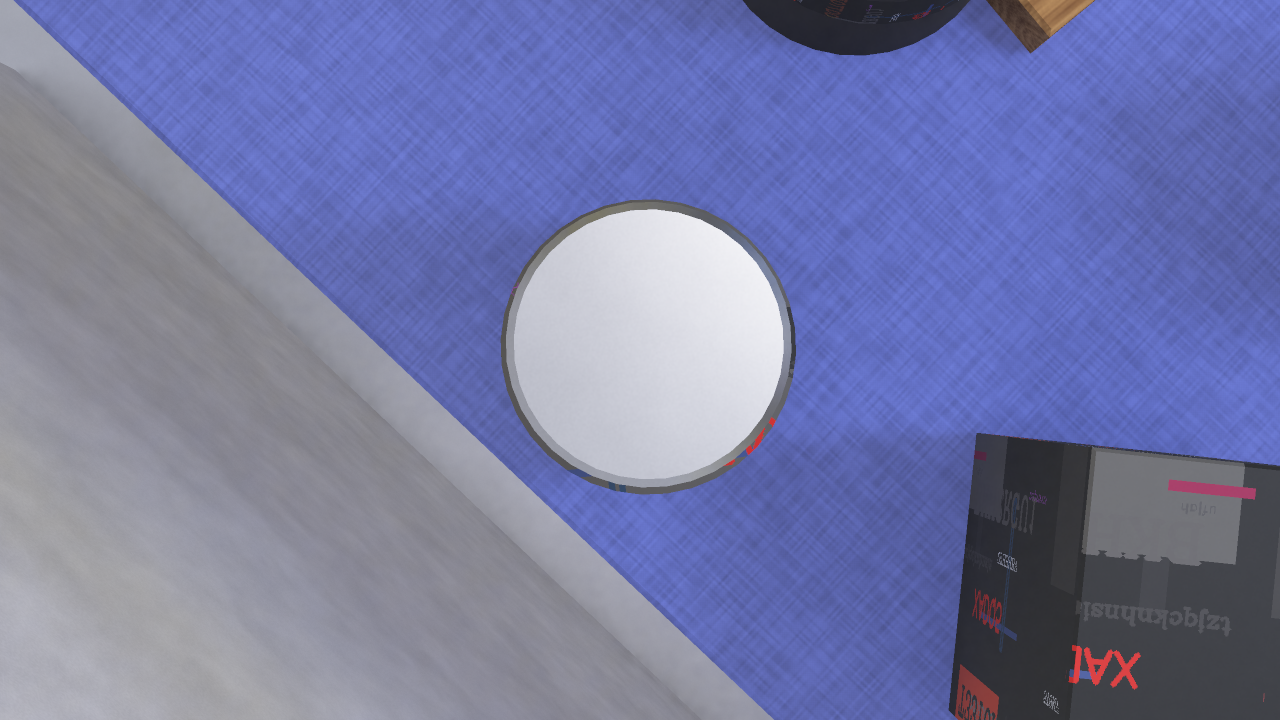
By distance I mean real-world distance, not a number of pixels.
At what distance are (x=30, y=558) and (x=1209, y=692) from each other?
319 mm

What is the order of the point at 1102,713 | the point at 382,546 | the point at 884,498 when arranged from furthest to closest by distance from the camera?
1. the point at 382,546
2. the point at 884,498
3. the point at 1102,713

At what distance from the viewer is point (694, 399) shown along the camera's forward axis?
350mm

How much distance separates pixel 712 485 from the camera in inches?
18.08

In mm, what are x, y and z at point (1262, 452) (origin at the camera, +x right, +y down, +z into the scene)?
(187, 28, 459)

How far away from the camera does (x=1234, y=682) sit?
0.339m

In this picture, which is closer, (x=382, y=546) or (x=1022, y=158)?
(x=1022, y=158)

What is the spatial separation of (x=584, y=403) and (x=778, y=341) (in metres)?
0.047

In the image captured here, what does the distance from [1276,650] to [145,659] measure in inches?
11.99

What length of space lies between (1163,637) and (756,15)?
22.2 centimetres

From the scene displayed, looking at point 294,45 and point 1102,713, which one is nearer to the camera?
point 1102,713

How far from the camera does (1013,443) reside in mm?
412

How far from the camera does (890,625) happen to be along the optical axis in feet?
1.504

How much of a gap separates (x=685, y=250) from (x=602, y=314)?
0.024 meters

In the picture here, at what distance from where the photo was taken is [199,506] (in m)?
0.613

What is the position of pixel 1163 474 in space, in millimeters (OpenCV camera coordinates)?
(117, 26, 340)

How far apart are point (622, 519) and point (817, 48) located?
15.4cm

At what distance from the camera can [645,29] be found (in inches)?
18.19

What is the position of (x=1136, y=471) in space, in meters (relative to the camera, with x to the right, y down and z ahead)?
(0.111, 0.025, 0.340)

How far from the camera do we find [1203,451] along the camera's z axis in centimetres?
45.9

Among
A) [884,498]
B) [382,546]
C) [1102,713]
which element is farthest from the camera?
[382,546]

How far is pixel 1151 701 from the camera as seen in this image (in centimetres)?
33.9

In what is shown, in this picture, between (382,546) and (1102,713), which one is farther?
(382,546)
